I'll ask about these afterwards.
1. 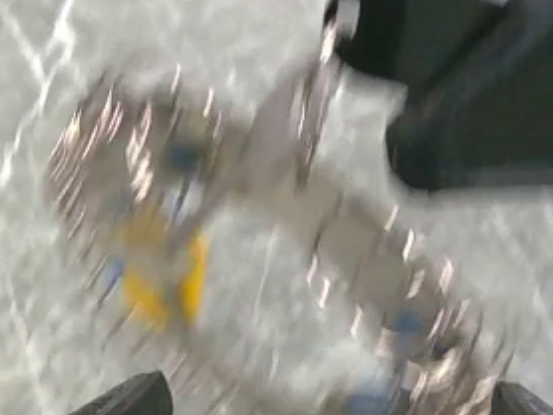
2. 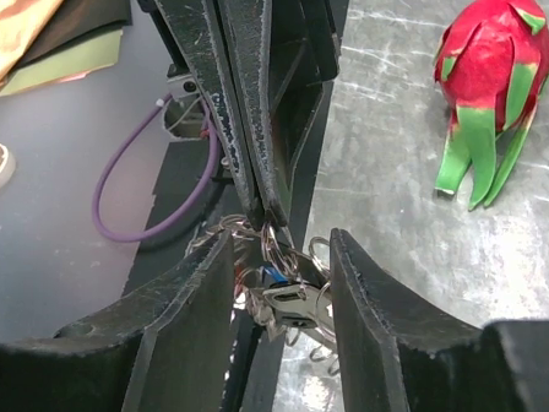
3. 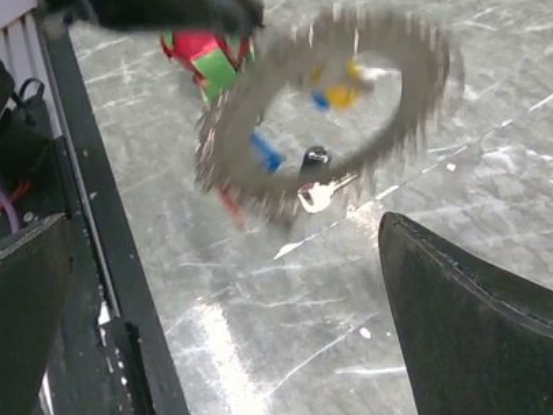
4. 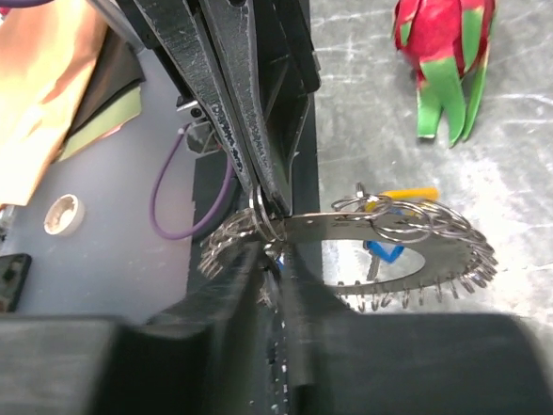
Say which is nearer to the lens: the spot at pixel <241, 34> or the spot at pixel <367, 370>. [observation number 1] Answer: Going with the spot at pixel <367, 370>.
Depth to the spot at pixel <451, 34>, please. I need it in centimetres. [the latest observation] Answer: That's 32.7 cm.
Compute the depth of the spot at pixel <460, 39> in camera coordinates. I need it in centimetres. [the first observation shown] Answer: Its depth is about 14.3 cm.
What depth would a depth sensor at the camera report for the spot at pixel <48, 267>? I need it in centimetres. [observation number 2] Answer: 48.1 cm or so.
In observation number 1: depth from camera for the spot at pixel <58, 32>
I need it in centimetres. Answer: Roughly 50.1 cm.
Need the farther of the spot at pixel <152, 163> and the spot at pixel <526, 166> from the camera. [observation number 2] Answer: The spot at pixel <152, 163> is farther.
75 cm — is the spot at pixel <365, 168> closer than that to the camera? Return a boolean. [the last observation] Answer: true
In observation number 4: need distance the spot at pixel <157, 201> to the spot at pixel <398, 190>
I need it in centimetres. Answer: My estimate is 30.7 cm.
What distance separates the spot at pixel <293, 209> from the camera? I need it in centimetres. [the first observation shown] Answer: Roughly 15.1 cm from the viewpoint.
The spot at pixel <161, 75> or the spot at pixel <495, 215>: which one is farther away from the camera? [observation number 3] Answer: I think the spot at pixel <161, 75>.
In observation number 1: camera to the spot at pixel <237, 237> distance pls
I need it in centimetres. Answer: Somewhere near 43.7 cm.
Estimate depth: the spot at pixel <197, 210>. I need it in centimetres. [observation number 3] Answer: Somewhere near 46.8 cm.
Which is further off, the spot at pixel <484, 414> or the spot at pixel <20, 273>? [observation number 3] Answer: The spot at pixel <20, 273>, I'd say.
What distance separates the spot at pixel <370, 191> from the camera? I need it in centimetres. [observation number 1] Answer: It's about 49.1 cm away.
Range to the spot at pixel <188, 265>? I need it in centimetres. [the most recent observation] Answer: The depth is 42.3 cm.
